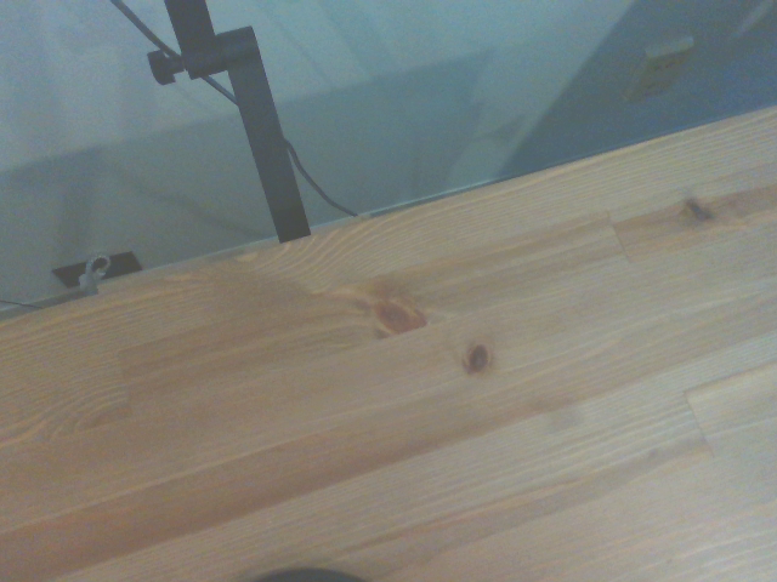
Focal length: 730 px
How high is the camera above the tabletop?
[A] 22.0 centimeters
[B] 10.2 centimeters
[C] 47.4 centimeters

C

